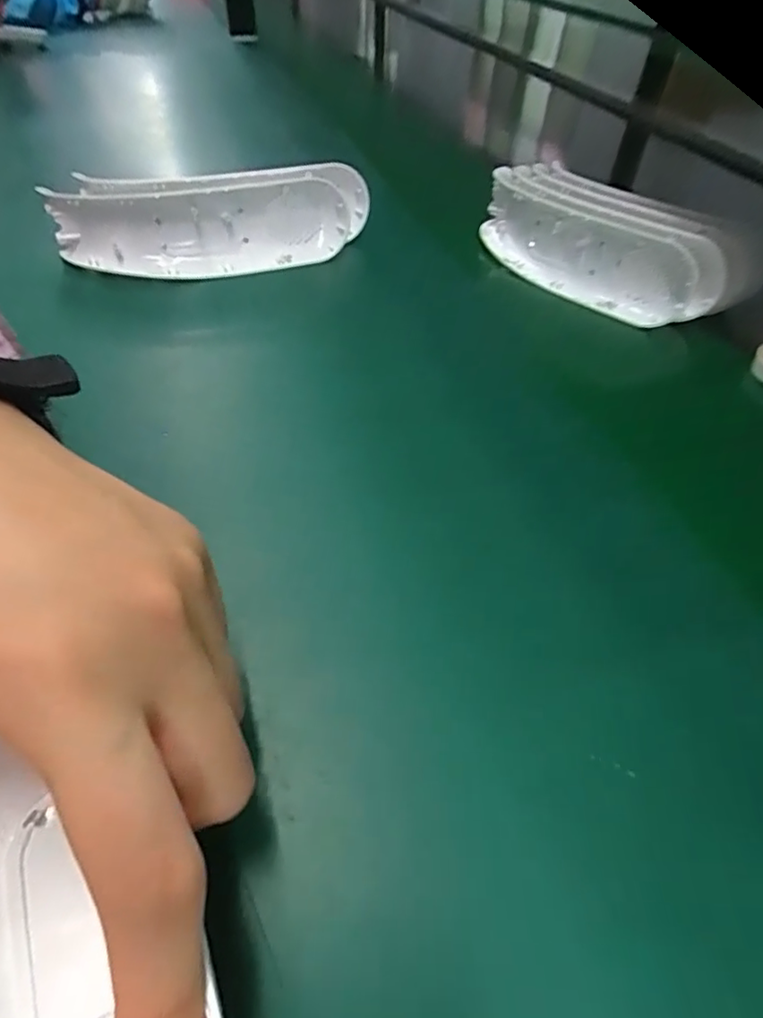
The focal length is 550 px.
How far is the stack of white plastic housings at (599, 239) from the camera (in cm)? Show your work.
Endpoints: (492, 189), (720, 299)
Physical span: about 18.1 cm
Span in the image = sqrt((720 - 492)^2 + (299 - 189)^2) = 253 px
Distance = focal length * physical span / span in the image = 550 * 18.1 / 253 = 39.3 cm
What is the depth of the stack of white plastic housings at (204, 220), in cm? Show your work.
Endpoints: (54, 233), (368, 218)
Physical span: about 21.2 cm
Span in the image = sqrt((368 - 54)^2 + (233 - 218)^2) = 314 px
Distance = focal length * physical span / span in the image = 550 * 21.2 / 314 = 37.1 cm
